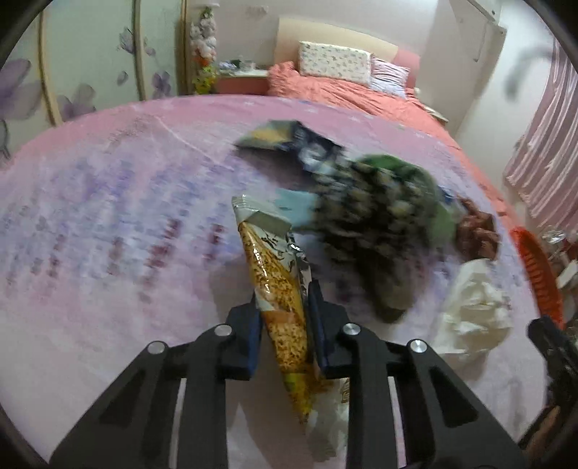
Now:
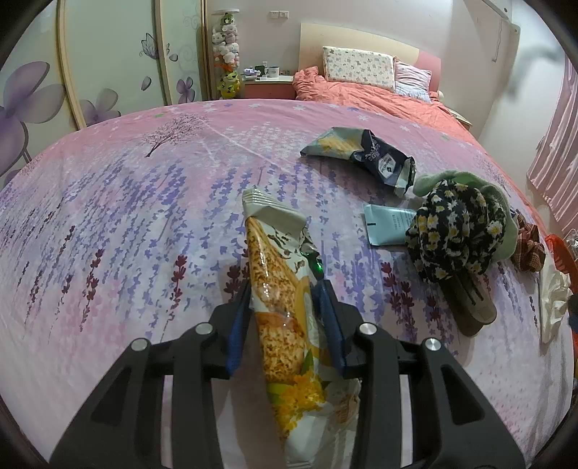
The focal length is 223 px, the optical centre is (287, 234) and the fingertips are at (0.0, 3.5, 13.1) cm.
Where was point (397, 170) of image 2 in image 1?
[325, 158]
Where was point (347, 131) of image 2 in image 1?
[280, 123]
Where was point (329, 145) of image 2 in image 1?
[257, 136]
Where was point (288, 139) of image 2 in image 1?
[227, 132]
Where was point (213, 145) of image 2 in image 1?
[161, 141]
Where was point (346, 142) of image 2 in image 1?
[276, 133]
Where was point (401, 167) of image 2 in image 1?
[329, 155]
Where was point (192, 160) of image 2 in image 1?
[141, 155]
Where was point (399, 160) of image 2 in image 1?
[328, 148]
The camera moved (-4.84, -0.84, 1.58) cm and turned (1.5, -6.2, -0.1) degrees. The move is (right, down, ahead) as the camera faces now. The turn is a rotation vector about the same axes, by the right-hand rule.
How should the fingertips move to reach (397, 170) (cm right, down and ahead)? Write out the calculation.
Same point in image 1: (325, 158)
Lens distortion: too large to triangulate
Depth ≈ 18.9 cm
Right of the camera ≈ 10.6 cm
Down from the camera ≈ -6.2 cm
Offset = (right, down, depth) − fingertips = (10.6, -6.2, 18.9) − (0.0, 3.5, 13.1) = (10.6, -9.7, 5.8) cm
Between the fingers? no
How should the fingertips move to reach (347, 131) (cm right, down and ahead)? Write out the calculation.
Same point in image 1: (280, 123)
Lens distortion: too large to triangulate
Depth ≈ 21.2 cm
Right of the camera ≈ 6.4 cm
Down from the camera ≈ -11.0 cm
Offset = (right, down, depth) − fingertips = (6.4, -11.0, 21.2) − (0.0, 3.5, 13.1) = (6.4, -14.5, 8.1) cm
Between the fingers? no
